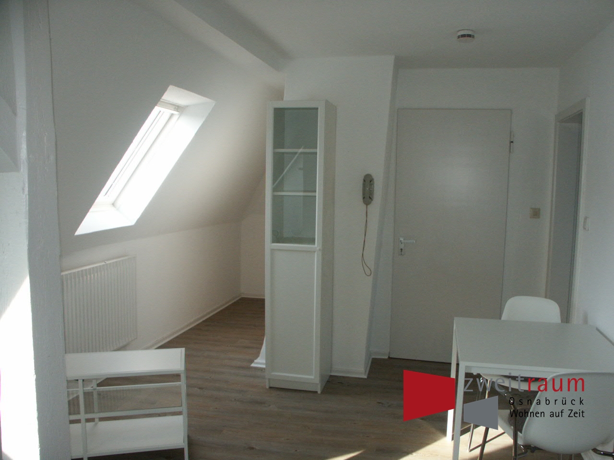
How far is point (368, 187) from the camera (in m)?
3.557
